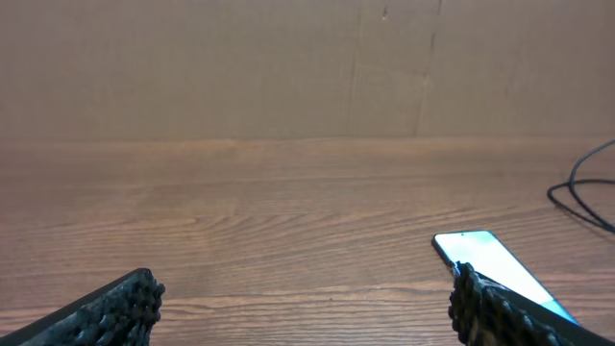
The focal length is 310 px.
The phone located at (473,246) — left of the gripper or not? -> no
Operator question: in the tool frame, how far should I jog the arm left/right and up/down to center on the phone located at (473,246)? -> 7.4 in right, 6.2 in down
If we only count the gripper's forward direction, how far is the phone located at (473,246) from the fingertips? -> ~8.3 in
